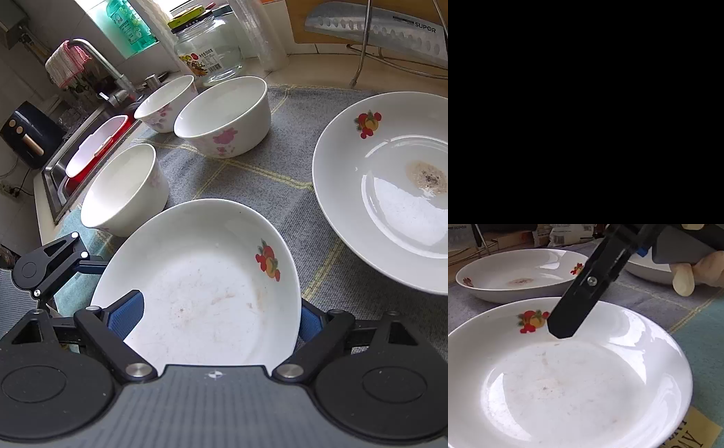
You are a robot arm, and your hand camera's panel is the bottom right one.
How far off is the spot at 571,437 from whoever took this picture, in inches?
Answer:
6.0 inches from the camera.
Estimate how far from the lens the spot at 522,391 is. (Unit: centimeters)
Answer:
I'd say 18.6 centimeters.
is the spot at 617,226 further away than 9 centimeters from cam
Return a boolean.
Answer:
True
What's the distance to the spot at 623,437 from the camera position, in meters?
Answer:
About 0.147 meters from the camera.
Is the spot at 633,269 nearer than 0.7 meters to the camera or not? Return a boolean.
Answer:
True
